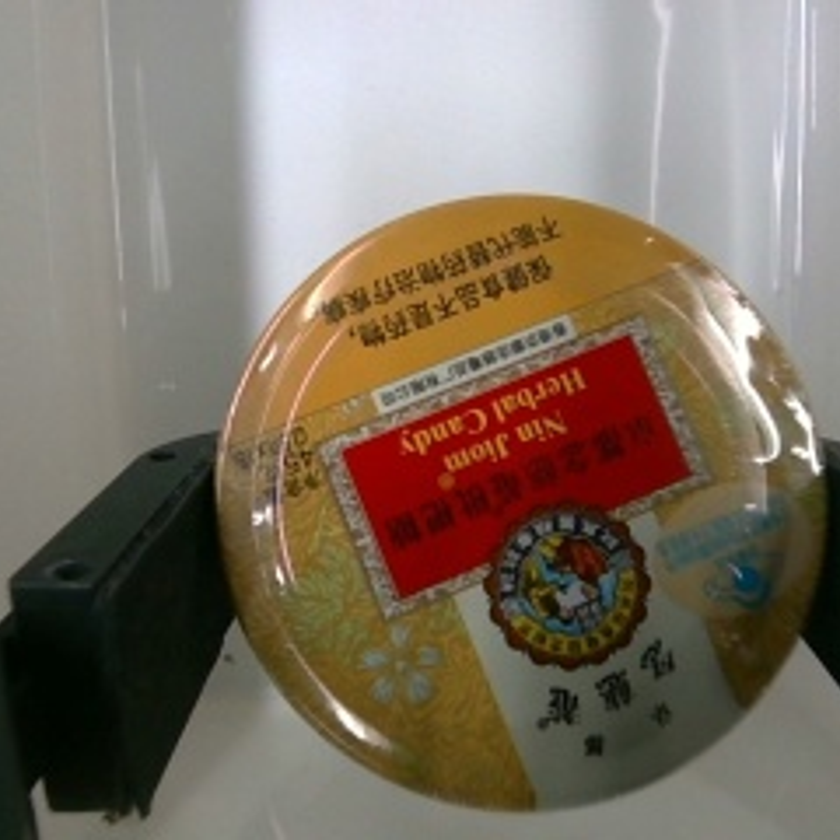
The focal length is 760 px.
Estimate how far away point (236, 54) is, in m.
0.17
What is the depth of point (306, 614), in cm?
8.1
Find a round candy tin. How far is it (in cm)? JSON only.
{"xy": [523, 484], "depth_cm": 8.2}
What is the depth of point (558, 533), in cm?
8.2
